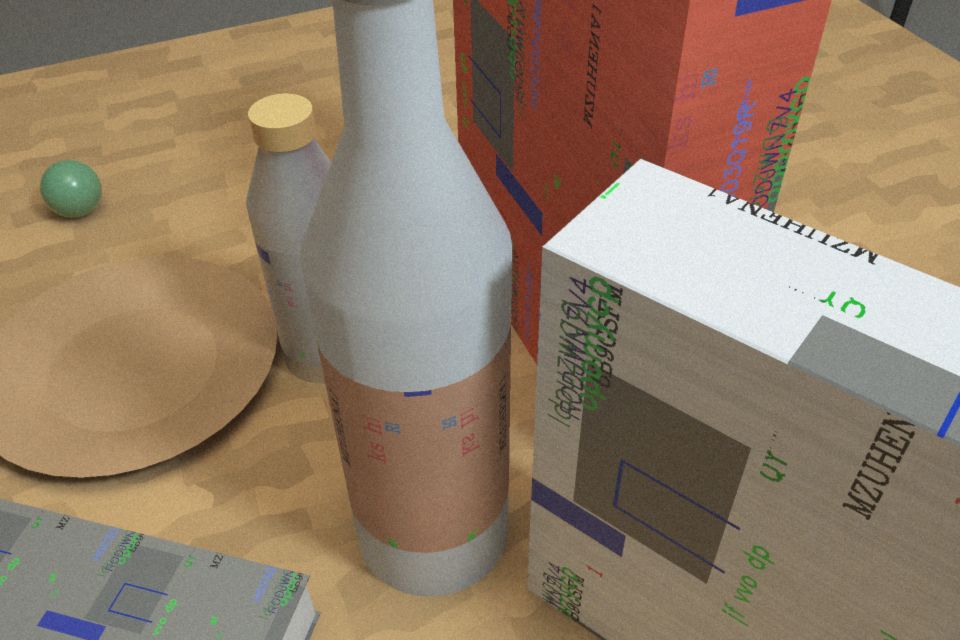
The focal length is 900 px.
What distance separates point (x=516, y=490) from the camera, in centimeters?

47cm.

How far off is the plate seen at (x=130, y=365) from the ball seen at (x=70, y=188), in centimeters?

16cm.

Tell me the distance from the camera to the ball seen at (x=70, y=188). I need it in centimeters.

61cm.

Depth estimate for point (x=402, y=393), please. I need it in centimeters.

32cm.

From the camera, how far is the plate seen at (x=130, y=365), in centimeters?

53cm.

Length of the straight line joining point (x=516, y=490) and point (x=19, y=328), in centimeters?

32cm.

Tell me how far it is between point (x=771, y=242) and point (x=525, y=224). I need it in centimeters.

21cm.

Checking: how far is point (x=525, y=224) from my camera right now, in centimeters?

48cm.

